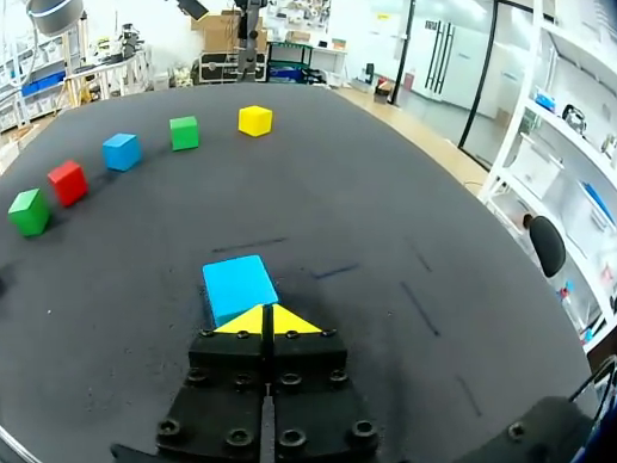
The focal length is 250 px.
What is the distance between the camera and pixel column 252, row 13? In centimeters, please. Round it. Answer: Depth: 155cm.
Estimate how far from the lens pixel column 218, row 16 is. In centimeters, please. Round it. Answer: Roughly 232cm.
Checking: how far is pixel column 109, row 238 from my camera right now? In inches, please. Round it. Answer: The camera is 6in from pixel column 109, row 238.
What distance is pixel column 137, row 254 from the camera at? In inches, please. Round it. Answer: Depth: 6in.
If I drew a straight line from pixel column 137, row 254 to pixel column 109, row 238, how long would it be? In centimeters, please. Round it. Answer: ~3cm
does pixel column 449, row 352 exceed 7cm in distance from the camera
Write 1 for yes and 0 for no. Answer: 1
